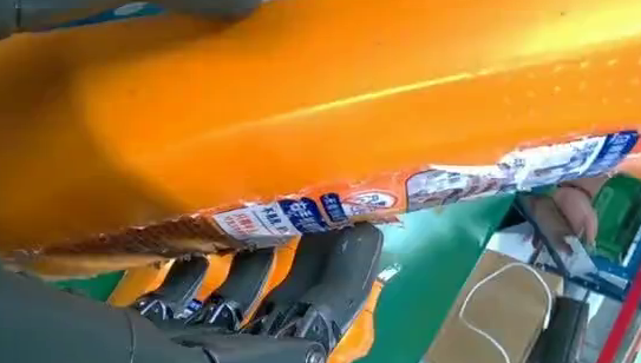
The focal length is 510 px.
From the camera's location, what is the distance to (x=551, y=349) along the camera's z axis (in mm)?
759

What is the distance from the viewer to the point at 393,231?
0.568 m

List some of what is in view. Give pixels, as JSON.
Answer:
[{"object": "bottle", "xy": [401, 64]}]

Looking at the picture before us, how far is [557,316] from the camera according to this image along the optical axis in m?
0.768

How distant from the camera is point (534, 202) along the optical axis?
88.1 cm

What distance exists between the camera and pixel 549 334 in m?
0.768
